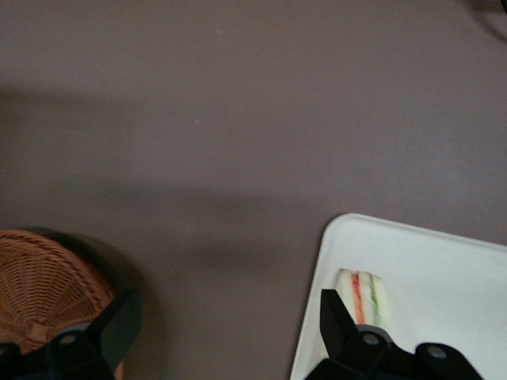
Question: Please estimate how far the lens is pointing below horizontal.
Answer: 79 degrees

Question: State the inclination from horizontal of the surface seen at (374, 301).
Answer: 12 degrees

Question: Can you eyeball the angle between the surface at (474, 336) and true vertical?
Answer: 89 degrees

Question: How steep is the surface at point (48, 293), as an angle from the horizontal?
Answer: 5 degrees

